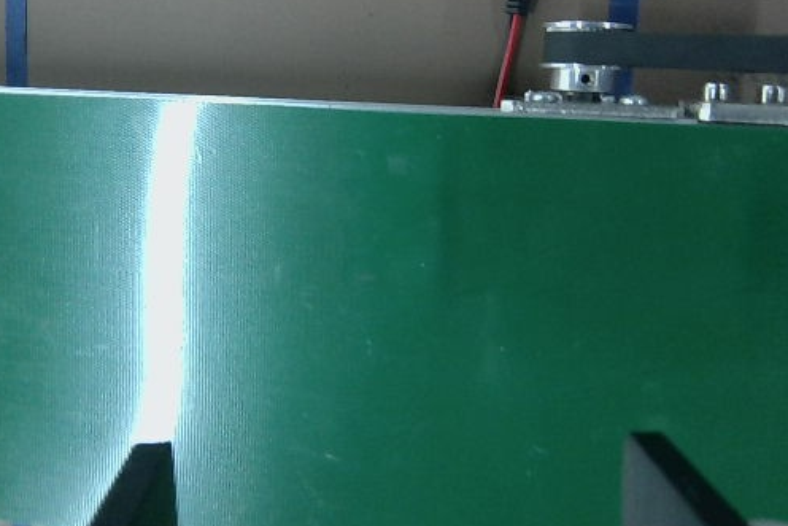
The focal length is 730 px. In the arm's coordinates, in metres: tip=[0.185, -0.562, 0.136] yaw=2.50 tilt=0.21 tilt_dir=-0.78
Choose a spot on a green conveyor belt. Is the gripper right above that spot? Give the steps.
Green conveyor belt: at (432, 309)
Where the gripper would land: (424, 357)
Offset right in the image: about 0.002 m
Offset up in the image: about 0.015 m
Image right, in the arm's axes = (cos(yaw), sin(yaw)) = (cos(2.50), sin(2.50)) = (-0.801, 0.598)
Image up, in the arm's axes = (-sin(yaw), cos(yaw)) = (-0.598, -0.801)
Move = offset right * image right + offset up * image up = 0.002 * (-0.801, 0.598) + 0.015 * (-0.598, -0.801) = (-0.011, -0.011) m
Goal = tip + move = (0.185, -0.562) + (-0.011, -0.011) = (0.174, -0.573) m
Length of the move = sqrt((-0.011)^2 + (-0.011)^2) = 0.016 m
Lined up (within 0.02 m)? 0.016 < 0.02, so yes
